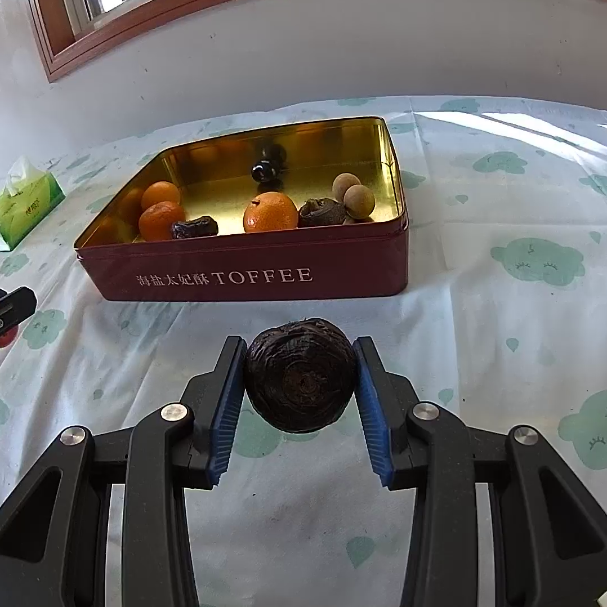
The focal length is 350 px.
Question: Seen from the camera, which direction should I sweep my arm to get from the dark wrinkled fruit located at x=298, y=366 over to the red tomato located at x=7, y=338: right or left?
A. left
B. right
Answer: A.

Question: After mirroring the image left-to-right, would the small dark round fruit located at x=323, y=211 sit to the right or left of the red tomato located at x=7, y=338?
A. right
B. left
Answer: B.

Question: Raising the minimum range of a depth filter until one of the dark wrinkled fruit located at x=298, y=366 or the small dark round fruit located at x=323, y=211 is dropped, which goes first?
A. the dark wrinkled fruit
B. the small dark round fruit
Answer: A.

